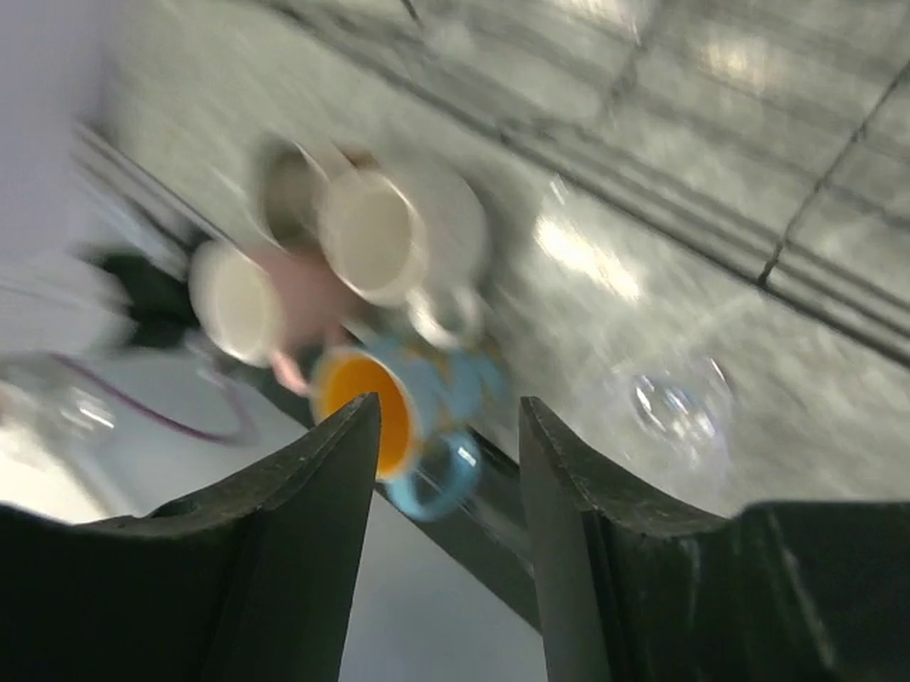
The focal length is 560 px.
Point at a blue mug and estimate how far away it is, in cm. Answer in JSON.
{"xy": [431, 390], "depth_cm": 34.5}
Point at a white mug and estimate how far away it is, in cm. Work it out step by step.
Pixel: (377, 216)
Opposite edges: (326, 253), (488, 253)
Span in the image = 488 − 326 = 162 px
True span ≈ 11.1 cm
Distance from the camera = focal length × true span / span in the image = 560 × 11.1 / 162 = 38.4 cm
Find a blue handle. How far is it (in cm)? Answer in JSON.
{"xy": [459, 483], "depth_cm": 41.2}
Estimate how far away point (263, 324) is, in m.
0.394
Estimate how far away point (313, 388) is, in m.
0.417
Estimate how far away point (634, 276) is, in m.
0.357
